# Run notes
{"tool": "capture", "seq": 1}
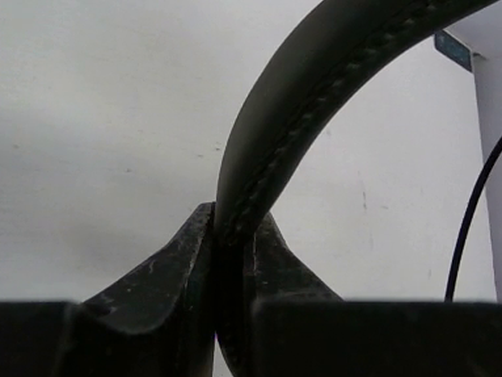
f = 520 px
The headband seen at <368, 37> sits 9cm from the camera.
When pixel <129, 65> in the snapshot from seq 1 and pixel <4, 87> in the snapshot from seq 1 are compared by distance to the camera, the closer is pixel <4, 87> in the snapshot from seq 1.
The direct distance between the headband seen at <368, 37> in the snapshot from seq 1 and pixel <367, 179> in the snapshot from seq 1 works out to 37cm.
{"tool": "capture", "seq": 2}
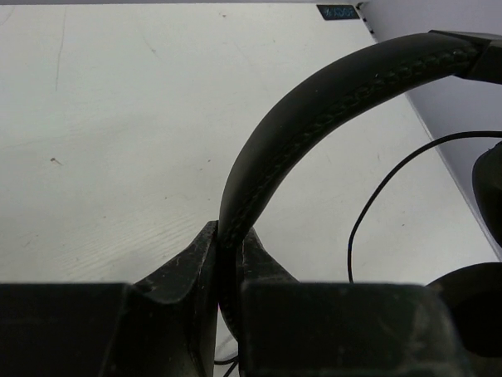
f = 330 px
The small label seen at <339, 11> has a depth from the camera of 60cm.
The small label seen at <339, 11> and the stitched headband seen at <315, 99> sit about 61cm from each other.
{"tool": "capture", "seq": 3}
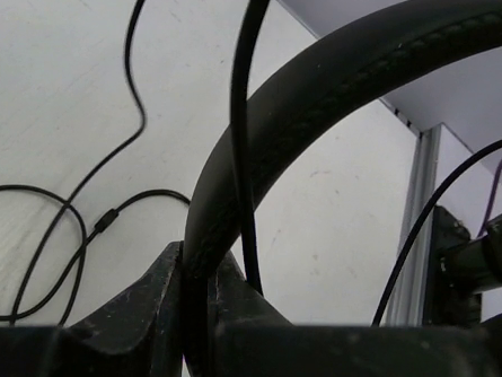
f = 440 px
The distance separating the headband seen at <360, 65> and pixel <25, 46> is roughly 34cm.
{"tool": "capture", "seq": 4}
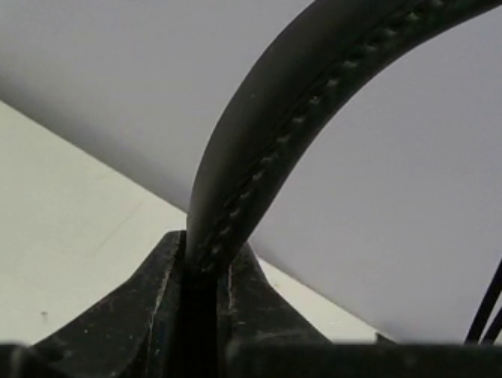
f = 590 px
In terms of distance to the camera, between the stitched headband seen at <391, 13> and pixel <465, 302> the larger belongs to pixel <465, 302>.
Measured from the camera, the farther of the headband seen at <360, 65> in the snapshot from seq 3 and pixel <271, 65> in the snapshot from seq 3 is pixel <271, 65> in the snapshot from seq 3.
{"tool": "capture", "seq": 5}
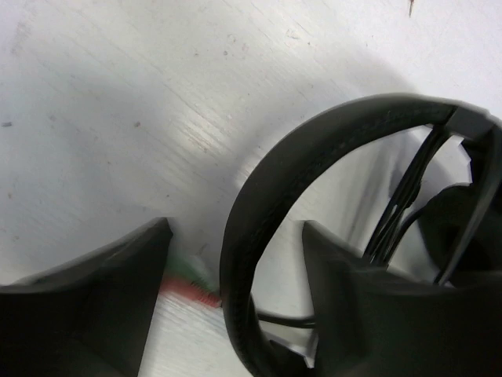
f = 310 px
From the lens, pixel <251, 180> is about 15cm away.
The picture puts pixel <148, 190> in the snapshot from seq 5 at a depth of 15cm.
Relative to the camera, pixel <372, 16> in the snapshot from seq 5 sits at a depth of 17cm.
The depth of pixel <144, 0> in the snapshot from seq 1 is 30cm.
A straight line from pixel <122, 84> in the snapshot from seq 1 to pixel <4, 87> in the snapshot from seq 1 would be 6cm long.
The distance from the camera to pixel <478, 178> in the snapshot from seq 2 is 14cm.
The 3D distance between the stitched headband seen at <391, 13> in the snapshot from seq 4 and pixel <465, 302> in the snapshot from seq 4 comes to 73cm.
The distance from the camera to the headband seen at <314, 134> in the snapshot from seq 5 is 13cm.
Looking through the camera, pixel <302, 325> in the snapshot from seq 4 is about 9cm away.
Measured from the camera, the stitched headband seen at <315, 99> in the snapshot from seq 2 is 9cm away.
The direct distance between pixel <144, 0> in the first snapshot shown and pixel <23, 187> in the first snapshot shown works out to 13cm.
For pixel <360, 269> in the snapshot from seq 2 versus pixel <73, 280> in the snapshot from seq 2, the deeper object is pixel <360, 269> in the snapshot from seq 2.
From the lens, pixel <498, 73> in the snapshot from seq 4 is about 46cm away.
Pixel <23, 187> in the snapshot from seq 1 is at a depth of 24cm.
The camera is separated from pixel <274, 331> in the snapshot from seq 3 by 3cm.
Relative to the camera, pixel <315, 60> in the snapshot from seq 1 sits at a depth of 9cm.
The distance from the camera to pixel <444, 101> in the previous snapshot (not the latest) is 49cm.
